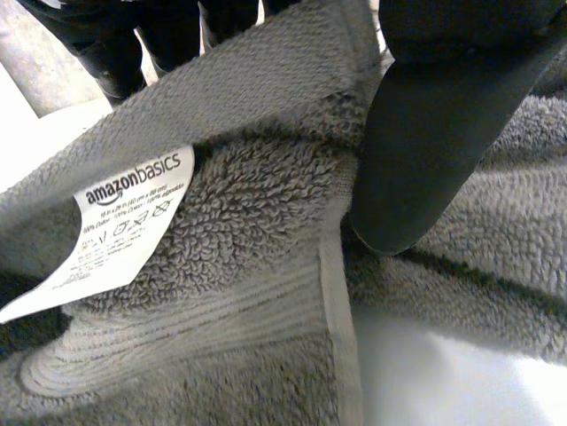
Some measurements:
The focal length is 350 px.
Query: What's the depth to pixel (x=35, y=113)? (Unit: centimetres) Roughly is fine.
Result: Close to 65 centimetres.
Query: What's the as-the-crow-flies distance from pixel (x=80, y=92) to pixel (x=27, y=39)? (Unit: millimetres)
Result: About 108 millimetres.
